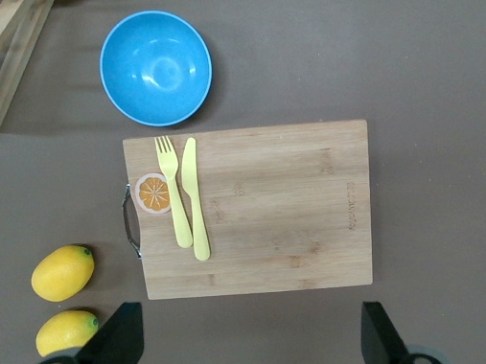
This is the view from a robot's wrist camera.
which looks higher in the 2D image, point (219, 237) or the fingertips point (219, 237)
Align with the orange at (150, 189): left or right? left
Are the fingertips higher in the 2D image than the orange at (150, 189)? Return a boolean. false
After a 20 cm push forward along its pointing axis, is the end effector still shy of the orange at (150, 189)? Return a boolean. true
